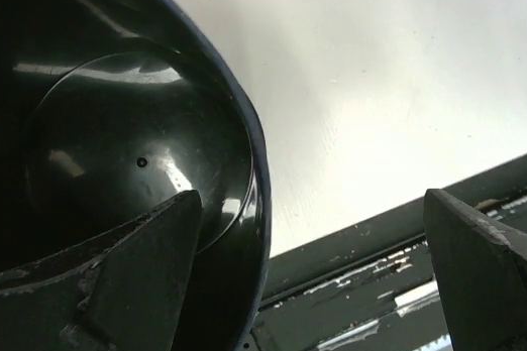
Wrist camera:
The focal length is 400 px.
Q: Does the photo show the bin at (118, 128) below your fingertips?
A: no
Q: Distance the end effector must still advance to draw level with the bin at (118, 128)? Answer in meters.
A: 0.175 m
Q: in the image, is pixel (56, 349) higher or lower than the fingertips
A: lower
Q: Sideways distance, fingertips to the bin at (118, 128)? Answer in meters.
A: 0.186 m left
